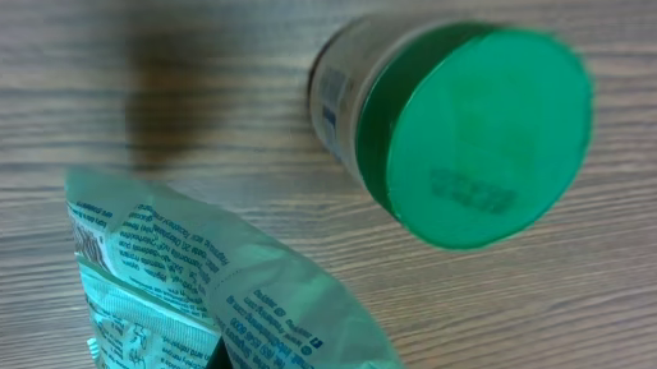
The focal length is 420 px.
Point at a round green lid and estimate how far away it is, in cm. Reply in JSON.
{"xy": [474, 127], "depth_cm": 11.1}
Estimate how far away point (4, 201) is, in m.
0.177
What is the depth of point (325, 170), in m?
0.203
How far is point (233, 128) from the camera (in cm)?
18.5
